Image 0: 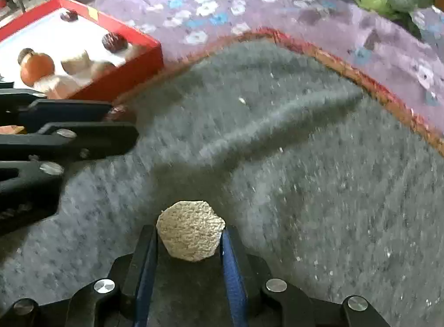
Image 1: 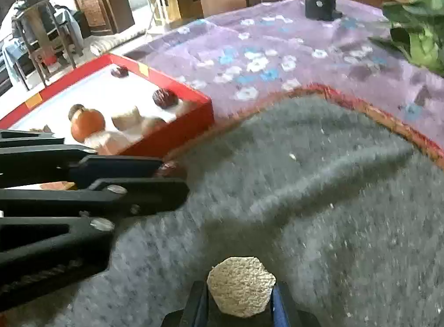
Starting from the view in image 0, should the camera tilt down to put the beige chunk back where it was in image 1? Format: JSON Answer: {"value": "no"}
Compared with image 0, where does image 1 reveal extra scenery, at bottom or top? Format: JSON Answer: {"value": "top"}
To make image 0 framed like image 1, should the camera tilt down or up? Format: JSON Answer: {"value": "up"}
